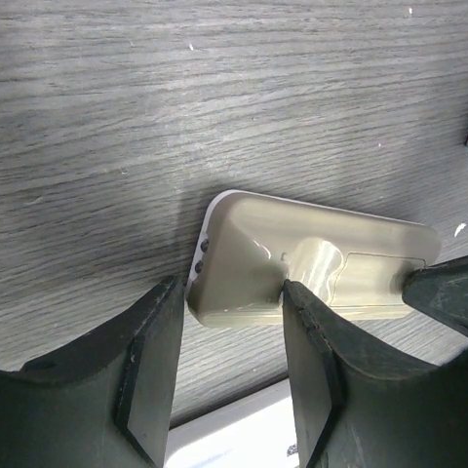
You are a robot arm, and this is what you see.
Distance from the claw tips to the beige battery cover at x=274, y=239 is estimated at 2.3 cm.
